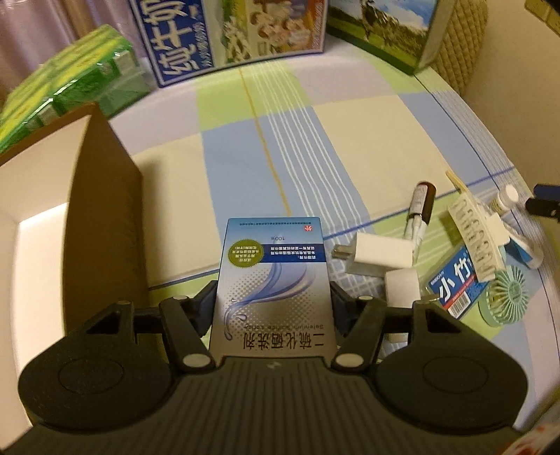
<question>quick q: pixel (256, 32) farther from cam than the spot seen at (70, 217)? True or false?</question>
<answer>true</answer>
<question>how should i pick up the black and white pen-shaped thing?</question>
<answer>grip it gently around the middle</answer>
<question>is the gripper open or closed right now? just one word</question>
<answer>open</answer>
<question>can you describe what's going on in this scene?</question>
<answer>a black gripper is reaching over a table with a pale, flower-patterned cover, with a blue and white item between its two sides. there's a pale bin on the left, some colorful printed things along the top, and a jumble of small objects on the right.</answer>
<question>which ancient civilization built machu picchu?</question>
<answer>machu picchu was built by the inca.</answer>
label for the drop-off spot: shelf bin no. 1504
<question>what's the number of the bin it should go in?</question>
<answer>bin no. 1504</answer>
